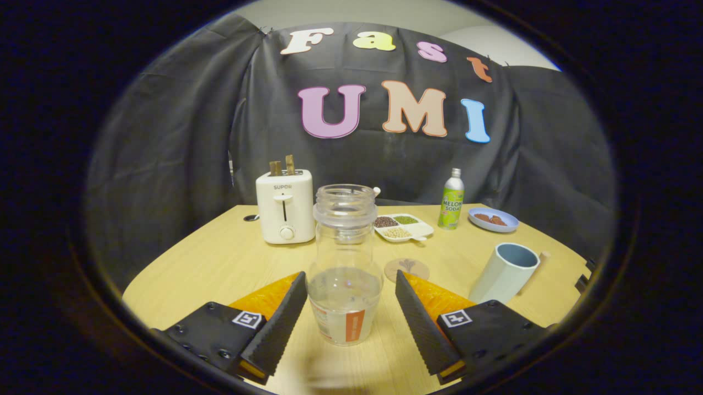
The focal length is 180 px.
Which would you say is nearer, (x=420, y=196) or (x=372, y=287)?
(x=372, y=287)

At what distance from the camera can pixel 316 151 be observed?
2.522 feet

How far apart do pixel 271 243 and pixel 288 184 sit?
0.512 ft

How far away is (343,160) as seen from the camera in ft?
2.58

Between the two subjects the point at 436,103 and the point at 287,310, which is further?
the point at 436,103

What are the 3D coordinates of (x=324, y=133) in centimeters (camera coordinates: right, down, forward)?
(-12.0, -32.9, 75.0)

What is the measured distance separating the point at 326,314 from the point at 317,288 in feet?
0.09

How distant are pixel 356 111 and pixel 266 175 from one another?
1.829 feet

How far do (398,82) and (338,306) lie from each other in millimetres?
977

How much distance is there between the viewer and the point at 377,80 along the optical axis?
690mm

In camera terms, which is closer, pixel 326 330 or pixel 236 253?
pixel 326 330

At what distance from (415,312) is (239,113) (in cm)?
92.3

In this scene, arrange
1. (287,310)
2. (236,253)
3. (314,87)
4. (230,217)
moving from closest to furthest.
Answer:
(287,310)
(236,253)
(230,217)
(314,87)

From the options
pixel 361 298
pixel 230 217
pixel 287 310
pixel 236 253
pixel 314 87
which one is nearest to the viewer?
pixel 287 310

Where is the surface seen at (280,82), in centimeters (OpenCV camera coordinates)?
(-34.0, -63.2, 63.8)

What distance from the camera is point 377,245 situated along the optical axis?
37.5 cm

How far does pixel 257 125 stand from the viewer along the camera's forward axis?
0.67 m

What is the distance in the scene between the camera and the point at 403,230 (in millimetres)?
429

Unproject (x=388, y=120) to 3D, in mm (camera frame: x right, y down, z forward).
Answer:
(167, -406, 750)

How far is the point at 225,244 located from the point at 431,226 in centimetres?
54.8

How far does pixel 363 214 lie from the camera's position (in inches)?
3.93

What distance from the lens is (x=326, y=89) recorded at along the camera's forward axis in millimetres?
690

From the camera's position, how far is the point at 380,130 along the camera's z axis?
761 millimetres
